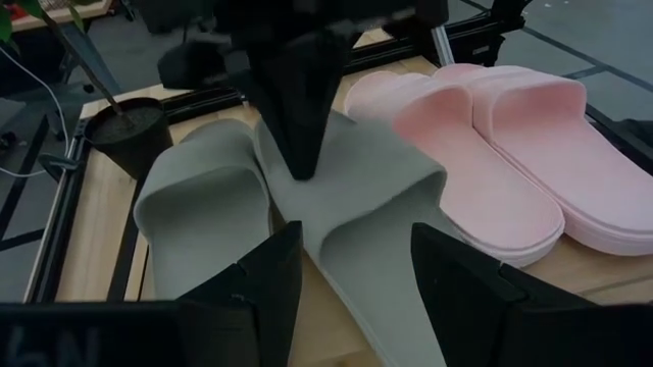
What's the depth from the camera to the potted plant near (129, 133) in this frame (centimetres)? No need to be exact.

50 centimetres

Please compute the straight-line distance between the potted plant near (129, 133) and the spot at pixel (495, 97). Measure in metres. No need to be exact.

0.50 metres

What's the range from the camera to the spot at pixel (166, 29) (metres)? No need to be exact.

0.15 metres

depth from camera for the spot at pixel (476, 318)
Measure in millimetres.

69 millimetres

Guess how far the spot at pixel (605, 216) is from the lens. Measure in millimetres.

216 millimetres

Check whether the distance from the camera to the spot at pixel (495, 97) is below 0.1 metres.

no

